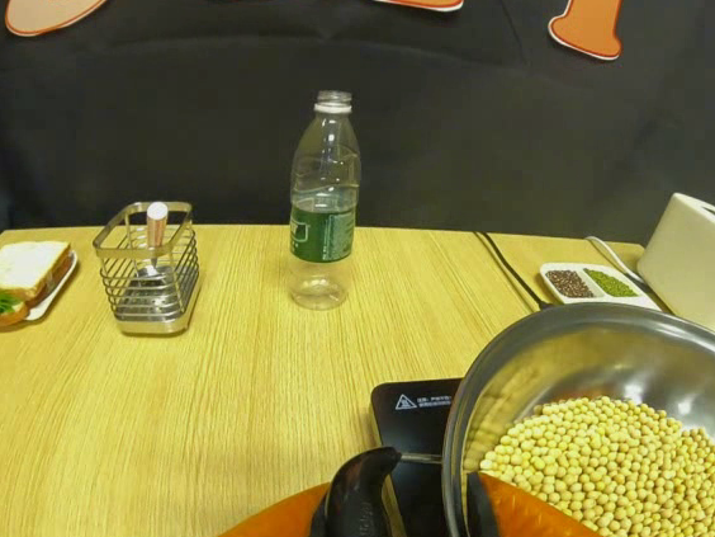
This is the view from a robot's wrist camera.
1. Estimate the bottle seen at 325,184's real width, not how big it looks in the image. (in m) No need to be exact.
0.06 m
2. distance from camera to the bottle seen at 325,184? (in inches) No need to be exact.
13 in
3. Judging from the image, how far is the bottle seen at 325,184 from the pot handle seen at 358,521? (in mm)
303 mm
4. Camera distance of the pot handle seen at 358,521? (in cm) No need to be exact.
11 cm
